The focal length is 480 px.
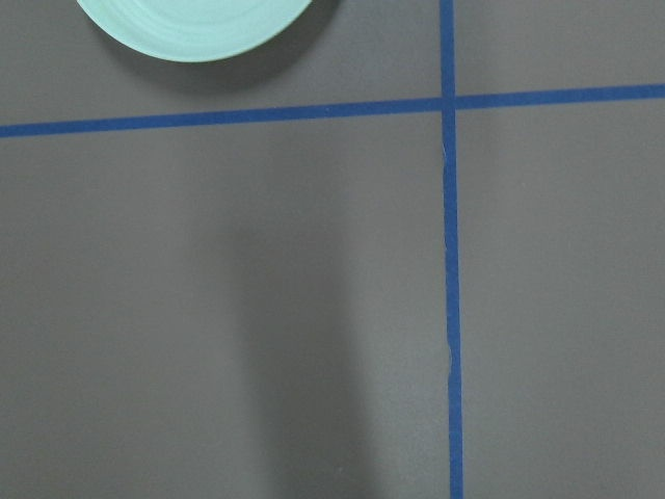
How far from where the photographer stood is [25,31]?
0.40m

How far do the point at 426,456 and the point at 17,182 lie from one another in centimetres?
41.4

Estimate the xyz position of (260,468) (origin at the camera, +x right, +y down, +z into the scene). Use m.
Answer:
(-0.061, 0.184, 0.400)

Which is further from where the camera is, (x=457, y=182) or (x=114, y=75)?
(x=114, y=75)

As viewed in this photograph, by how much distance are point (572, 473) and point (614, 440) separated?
4.1 cm

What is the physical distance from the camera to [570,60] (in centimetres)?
35.4

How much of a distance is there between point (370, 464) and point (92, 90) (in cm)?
38.4

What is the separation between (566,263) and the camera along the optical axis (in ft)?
1.19

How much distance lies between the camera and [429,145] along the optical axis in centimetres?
36.9

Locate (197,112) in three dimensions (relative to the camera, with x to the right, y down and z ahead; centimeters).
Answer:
(-10.9, -11.0, 38.9)

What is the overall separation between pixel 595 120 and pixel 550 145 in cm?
3.7

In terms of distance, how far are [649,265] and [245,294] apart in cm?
31.1

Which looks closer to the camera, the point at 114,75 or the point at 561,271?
the point at 561,271

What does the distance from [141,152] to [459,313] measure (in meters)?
0.29

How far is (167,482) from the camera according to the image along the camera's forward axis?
411 mm

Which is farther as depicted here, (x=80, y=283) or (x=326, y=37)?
(x=80, y=283)

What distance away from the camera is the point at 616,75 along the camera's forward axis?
350 mm

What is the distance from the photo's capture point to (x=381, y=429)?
1.268ft

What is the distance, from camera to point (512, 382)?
37.2cm

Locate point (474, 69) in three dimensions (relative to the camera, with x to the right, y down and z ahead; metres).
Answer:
(0.107, -0.135, 0.362)

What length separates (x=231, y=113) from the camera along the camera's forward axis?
0.39 meters
